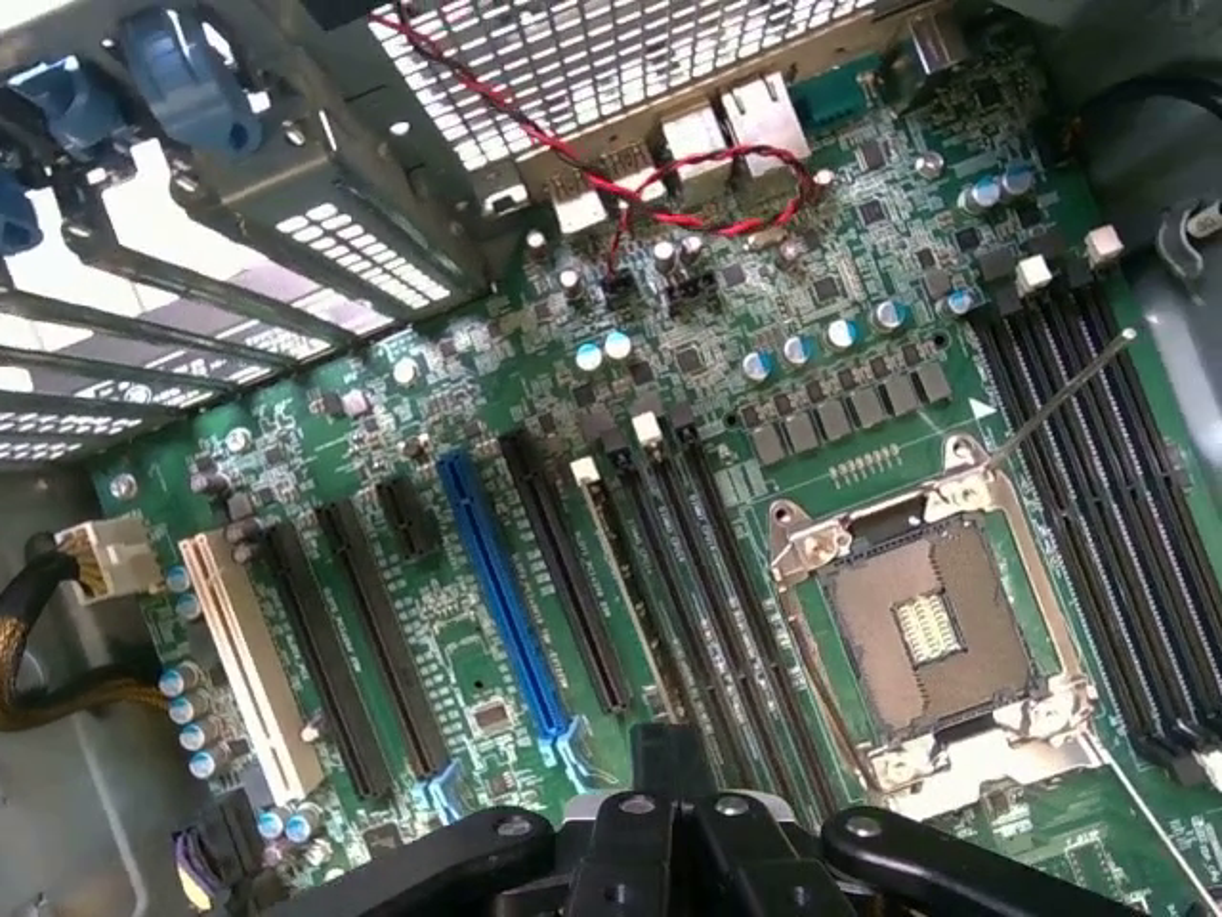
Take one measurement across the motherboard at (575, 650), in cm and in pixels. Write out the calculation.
Real span ≈ 32.0 cm
Endpoints: (211, 785), (1182, 426)
Span in pixels = √((1182 - 211)² + (785 - 426)²) = 1035 px
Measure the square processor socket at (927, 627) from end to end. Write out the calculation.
Real span ≈ 5.7 cm
Endpoints: (895, 540), (962, 719)
Span in pixels = √((962 - 895)² + (719 - 540)²) = 191 px
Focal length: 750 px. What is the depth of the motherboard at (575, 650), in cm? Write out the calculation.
Depth = focal length × real span / span in pixels = 750 × 32.0 / 1035 = 23.2 cm
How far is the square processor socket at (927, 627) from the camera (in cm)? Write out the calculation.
Depth = focal length × real span / span in pixels = 750 × 5.7 / 191 = 22.4 cm
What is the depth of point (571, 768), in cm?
21.9
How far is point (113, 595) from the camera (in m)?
0.221
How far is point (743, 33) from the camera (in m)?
0.178
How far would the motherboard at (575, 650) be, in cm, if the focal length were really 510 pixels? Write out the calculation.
Depth = focal length × real span / span in pixels = 510 × 32.0 / 1035 = 15.8 cm
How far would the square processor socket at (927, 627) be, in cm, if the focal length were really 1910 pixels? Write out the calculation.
Depth = focal length × real span / span in pixels = 1910 × 5.7 / 191 = 57.0 cm
